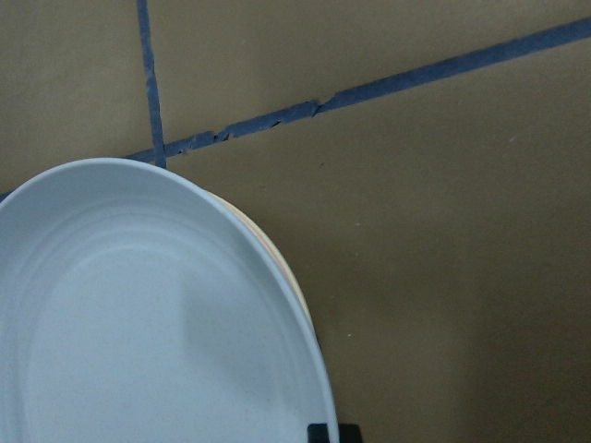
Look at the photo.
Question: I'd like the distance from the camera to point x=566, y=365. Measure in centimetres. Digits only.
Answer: 20.8

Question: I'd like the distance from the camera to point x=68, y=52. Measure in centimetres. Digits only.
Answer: 36.0

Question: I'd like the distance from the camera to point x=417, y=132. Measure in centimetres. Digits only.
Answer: 24.0

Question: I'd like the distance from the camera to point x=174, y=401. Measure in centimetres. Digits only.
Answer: 20.6

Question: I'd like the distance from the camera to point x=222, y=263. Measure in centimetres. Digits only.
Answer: 22.4

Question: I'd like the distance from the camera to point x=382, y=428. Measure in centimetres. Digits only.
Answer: 24.1

